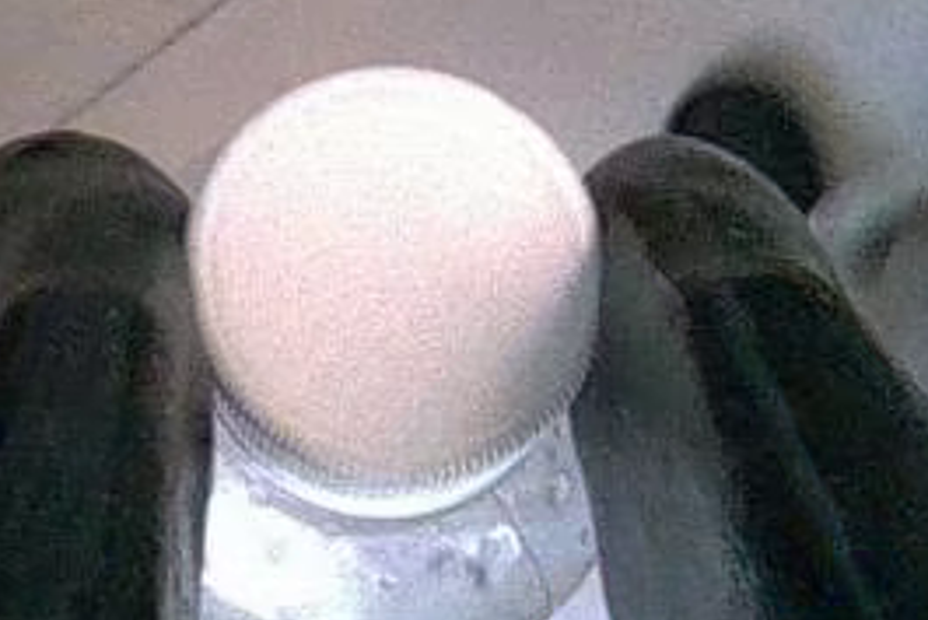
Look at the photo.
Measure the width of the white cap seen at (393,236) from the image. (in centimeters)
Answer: 2.5
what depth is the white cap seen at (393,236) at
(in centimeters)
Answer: 8.8
